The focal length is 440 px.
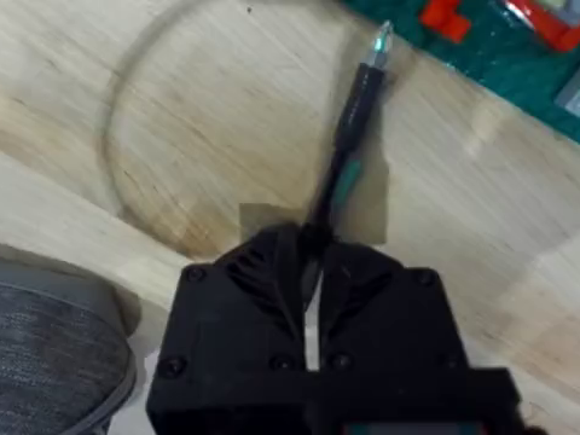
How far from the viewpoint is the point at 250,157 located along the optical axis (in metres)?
0.192

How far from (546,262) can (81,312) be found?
21.9 centimetres

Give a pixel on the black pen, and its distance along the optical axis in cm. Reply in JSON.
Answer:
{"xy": [347, 121], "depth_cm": 19.3}

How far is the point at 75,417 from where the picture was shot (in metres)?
0.189

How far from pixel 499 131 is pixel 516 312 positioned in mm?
98

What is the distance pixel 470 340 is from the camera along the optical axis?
0.231 metres

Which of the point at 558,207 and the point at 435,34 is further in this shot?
the point at 558,207

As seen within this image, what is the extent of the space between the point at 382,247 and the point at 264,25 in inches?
4.35

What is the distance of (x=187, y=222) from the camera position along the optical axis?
0.207m

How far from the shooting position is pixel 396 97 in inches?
7.05

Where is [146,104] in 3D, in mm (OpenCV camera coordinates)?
(-59, -47, 184)

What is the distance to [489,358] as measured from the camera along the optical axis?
0.776 ft

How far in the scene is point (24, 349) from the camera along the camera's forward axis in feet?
0.611

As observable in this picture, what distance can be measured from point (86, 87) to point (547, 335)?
0.825 ft

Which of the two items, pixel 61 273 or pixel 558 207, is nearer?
pixel 558 207

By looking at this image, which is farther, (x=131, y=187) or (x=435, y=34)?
(x=131, y=187)

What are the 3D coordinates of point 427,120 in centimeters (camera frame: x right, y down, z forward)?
(5.7, -4.1, 18.2)

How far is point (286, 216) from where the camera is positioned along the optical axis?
20.4 cm
